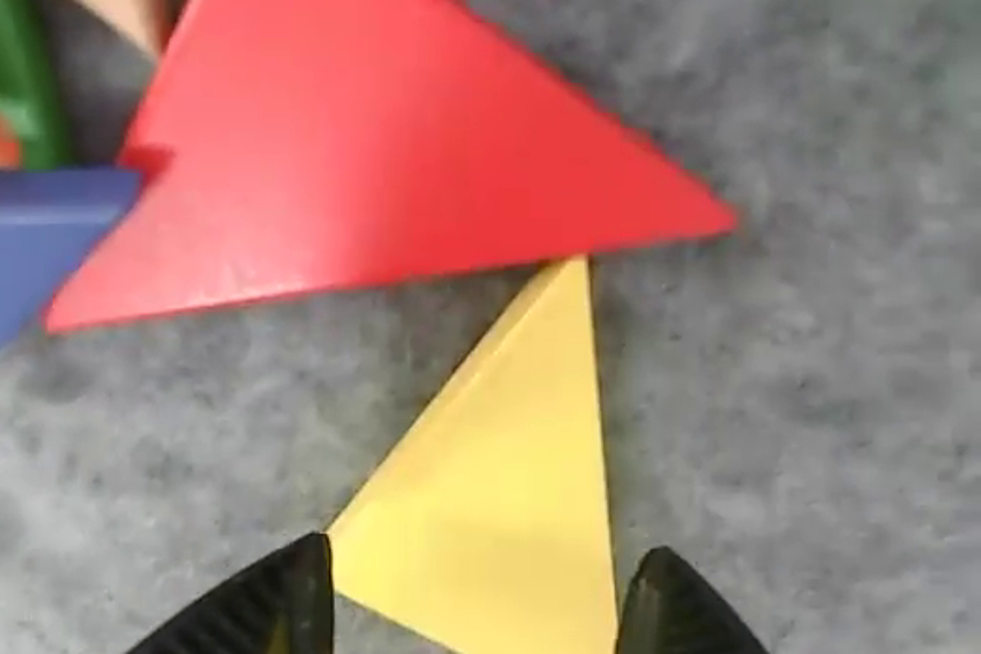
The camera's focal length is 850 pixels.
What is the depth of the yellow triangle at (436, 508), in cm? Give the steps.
Real size ≈ 4.1 cm
Endpoints: (339, 517), (603, 495)
Apparent size = √((603 - 339)² + (517 - 495)²) = 265 px
Depth = focal length · real size / apparent size = 850 · 4.1 / 265 = 13.2 cm
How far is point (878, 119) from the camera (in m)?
0.108
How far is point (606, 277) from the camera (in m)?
0.121
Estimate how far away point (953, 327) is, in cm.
12.2
